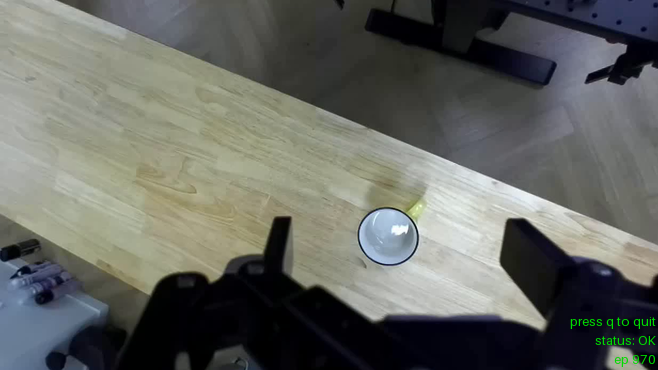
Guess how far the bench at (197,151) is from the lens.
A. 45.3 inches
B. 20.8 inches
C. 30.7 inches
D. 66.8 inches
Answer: C. 30.7 inches
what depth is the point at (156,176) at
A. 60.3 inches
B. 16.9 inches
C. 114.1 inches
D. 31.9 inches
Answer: D. 31.9 inches
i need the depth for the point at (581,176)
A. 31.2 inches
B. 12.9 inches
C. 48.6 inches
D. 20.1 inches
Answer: C. 48.6 inches
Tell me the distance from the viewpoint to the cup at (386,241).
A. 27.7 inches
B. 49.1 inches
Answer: A. 27.7 inches
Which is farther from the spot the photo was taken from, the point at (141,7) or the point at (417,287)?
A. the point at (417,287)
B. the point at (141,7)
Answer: B. the point at (141,7)
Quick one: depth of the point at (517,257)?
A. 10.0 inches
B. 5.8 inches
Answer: B. 5.8 inches
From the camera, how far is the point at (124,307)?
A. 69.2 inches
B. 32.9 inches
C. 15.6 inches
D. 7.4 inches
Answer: A. 69.2 inches
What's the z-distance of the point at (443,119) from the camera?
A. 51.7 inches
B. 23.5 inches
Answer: A. 51.7 inches
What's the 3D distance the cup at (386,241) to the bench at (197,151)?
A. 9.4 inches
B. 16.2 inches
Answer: B. 16.2 inches
